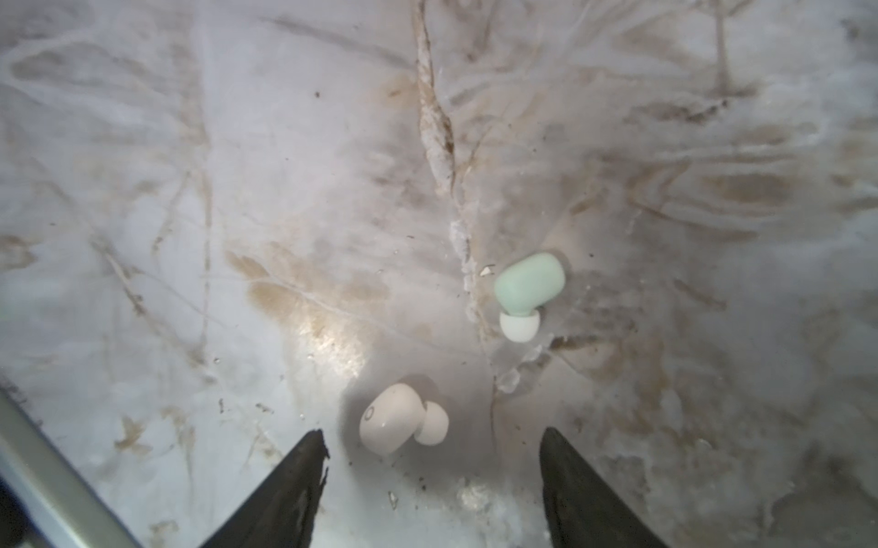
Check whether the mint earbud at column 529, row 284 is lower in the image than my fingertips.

No.

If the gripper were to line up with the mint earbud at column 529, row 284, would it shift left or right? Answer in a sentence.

Aligning the TCP with the mint earbud at column 529, row 284 requires a shift to the right.

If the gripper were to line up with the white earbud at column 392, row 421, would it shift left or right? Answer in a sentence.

Aligning the TCP with the white earbud at column 392, row 421 requires a shift to the left.

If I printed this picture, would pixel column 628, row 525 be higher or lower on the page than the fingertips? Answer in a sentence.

In the picture, pixel column 628, row 525 appears lower than the fingertips.

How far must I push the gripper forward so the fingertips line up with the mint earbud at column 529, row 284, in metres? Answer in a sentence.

The forward distance from the fingertips along the tool axis to the mint earbud at column 529, row 284 is 0.018 metres.

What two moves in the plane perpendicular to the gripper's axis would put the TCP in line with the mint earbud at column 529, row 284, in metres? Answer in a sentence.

The in-plane displacement from the gripper axis to the mint earbud at column 529, row 284 amounts to 0.030 metres right and 0.043 metres up.

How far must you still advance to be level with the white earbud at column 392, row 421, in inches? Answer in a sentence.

The forward distance from the fingertips along the tool axis to the white earbud at column 392, row 421 is 0.3 inches.

